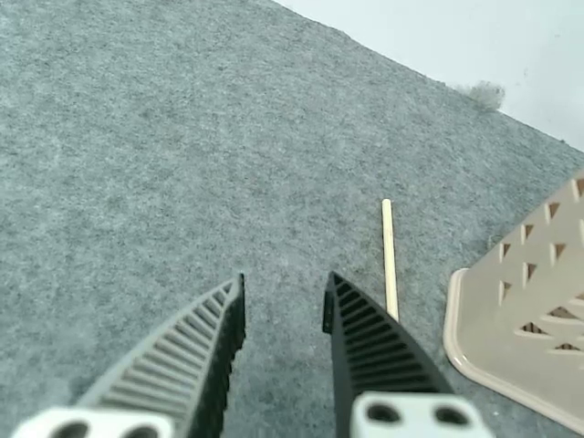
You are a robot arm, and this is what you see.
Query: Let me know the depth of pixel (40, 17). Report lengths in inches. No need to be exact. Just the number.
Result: 12
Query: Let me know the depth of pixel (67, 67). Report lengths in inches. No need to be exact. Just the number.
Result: 11
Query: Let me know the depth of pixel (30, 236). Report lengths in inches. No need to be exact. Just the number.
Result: 8
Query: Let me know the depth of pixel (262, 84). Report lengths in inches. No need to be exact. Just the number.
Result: 13
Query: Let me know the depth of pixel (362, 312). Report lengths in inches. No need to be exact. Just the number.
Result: 4
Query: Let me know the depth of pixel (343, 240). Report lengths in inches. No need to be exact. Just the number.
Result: 10
